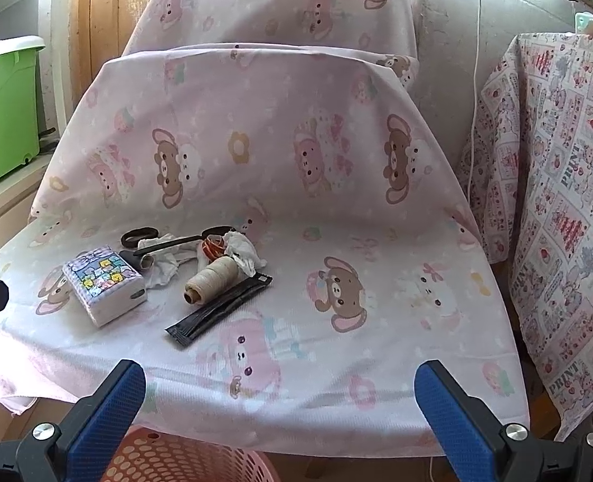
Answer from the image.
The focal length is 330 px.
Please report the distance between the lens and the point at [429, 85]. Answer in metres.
0.460
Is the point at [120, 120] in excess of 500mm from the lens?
No
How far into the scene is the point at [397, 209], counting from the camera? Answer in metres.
0.364
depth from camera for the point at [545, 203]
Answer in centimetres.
32.1
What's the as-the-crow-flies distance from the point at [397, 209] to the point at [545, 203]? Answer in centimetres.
20.4
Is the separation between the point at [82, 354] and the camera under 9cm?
No
